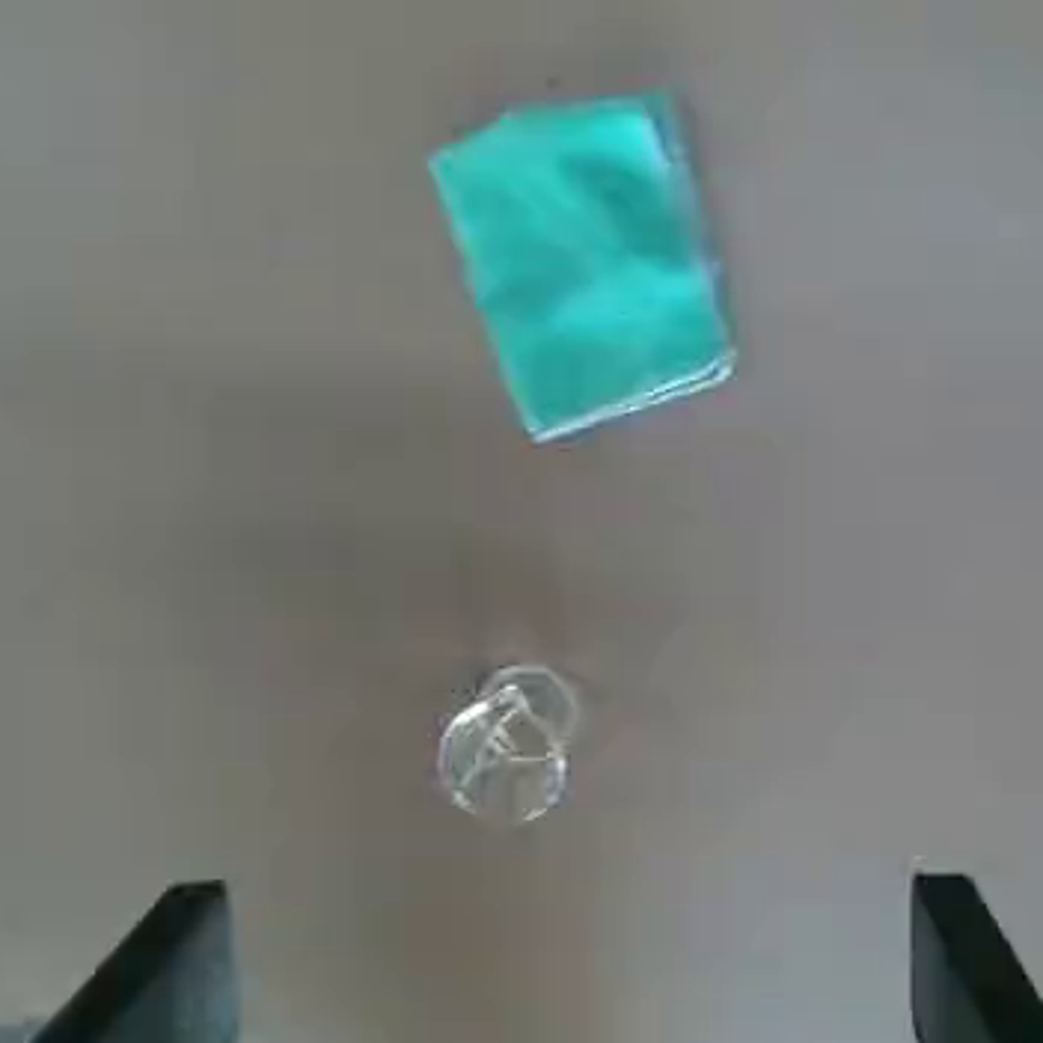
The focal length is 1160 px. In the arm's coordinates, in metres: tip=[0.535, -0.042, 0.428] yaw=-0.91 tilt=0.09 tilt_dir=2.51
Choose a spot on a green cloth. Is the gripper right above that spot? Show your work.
Green cloth: pixel (572, 206)
Where the gripper would land: (704, 471)
Offset right in the image: about -0.062 m
Offset up in the image: about 0.128 m
Image right, in the arm's axes = (cos(yaw), sin(yaw)) = (cos(-0.91), sin(-0.91)) = (0.614, -0.790)
Image up, in the arm's axes = (-sin(yaw), cos(yaw)) = (0.790, 0.614)
Move = offset right * image right + offset up * image up = -0.062 * (0.614, -0.790) + 0.128 * (0.790, 0.614) = (0.063, 0.128) m
Goal = tip + move = (0.535, -0.042) + (0.063, 0.128) = (0.598, 0.086) m
Length of the move = sqrt(0.063^2 + 0.128^2) = 0.143 m
Lined up (within 0.02 m)? 0.143 >= 0.02, so no
